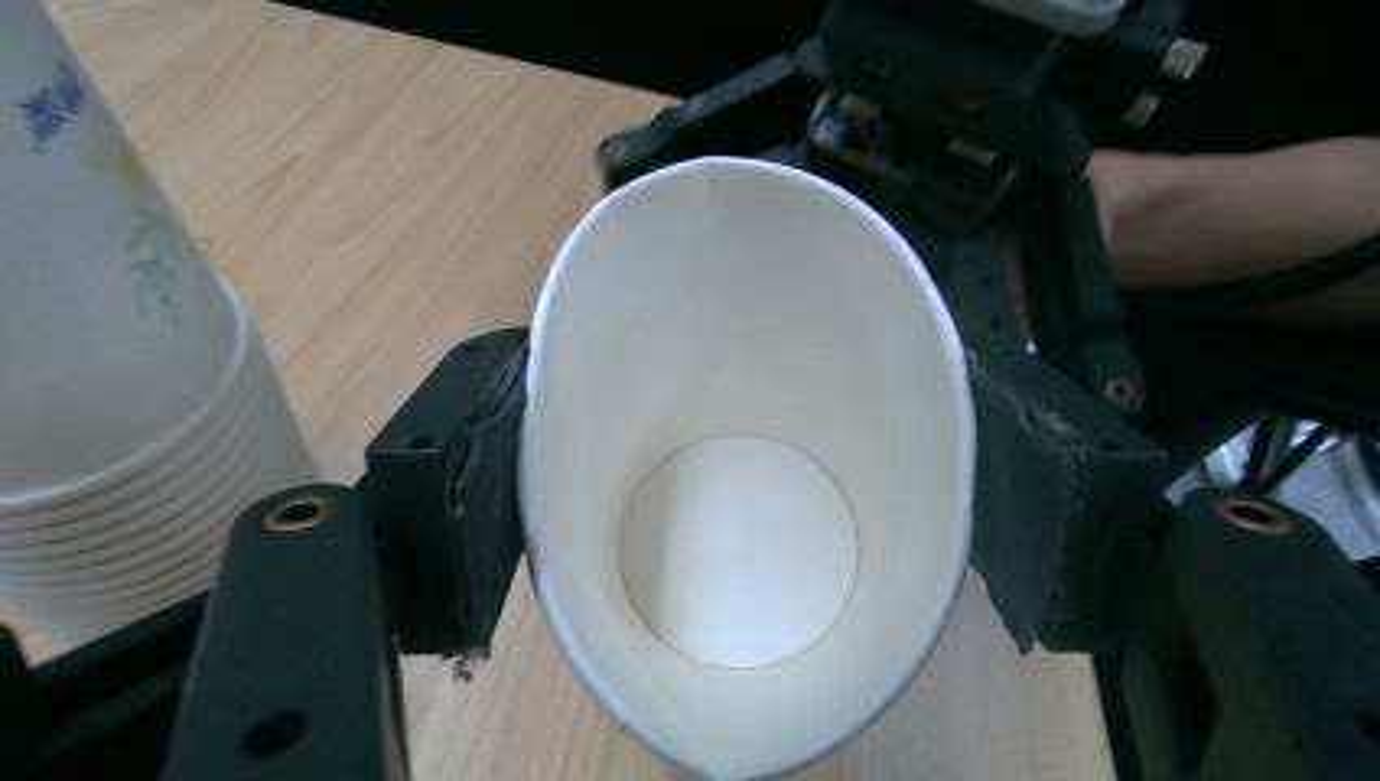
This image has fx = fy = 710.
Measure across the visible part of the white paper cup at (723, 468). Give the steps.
Actual span ≈ 5.8 cm
Opposite edges: (522, 468), (971, 468)
Span in the image = 971 - 522 = 449 px
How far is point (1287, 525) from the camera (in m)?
0.063
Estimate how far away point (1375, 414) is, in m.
0.339
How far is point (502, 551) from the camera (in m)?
0.088
